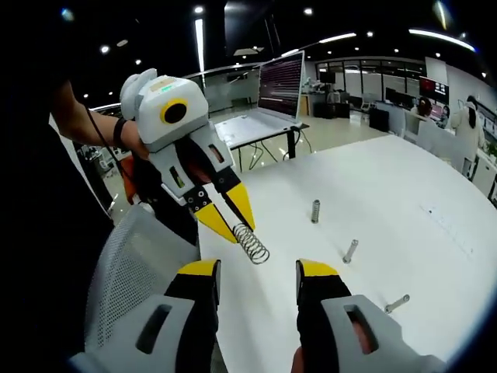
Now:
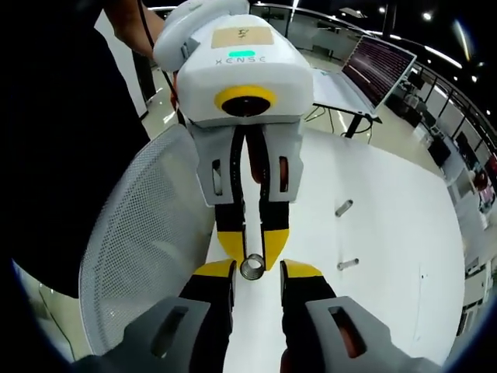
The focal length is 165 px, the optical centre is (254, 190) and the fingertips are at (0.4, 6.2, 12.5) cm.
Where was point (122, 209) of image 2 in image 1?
[107, 290]
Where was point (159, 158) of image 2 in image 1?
[128, 240]
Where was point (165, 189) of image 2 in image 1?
[144, 269]
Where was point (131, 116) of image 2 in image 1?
[96, 210]
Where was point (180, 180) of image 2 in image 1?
[154, 257]
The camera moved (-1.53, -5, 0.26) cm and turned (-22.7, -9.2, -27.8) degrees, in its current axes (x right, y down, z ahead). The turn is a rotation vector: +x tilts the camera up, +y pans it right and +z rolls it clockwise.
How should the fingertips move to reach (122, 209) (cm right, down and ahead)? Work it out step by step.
In image 1: (107, 290)
Lens distortion: too large to triangulate
Estimated depth ~ 17.4 cm
Right of the camera ~ -18.5 cm
Down from the camera ~ 2.7 cm
From the fingertips = (right, down, depth) - fingertips = (-18.5, 2.7, 17.4) - (0.4, 6.2, 12.5) = (-18.9, -3.5, 4.9) cm
Between the fingers? no
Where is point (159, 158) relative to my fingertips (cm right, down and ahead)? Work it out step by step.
In image 1: (128, 240)
Lens distortion: large, but it has little effect on this depth
With the camera's turn undone = (128, 240) rotated by (22.7, 9.2, 27.8) degrees = (169, 120)
Disparity in y = 120 - 158 = -38 px
Pixels from centre = 120 - 190 = -70 px
Depth = (focal length * move down - pixels from centre * move ahead) / disparity = (165 * (-5) - (-70) * 0.26) / (-38) = (-825 - (-18.2)) / (-38) = -806.8 / (-38) = 21.2 cm
Right of the camera ~ -14.1 cm
Down from the camera ~ -4.6 cm
From the fingertips = (right, down, depth) - fingertips = (-14.1, -4.6, 21.2) - (0.4, 6.2, 12.5) = (-14.5, -10.8, 8.7) cm
Between the fingers? no
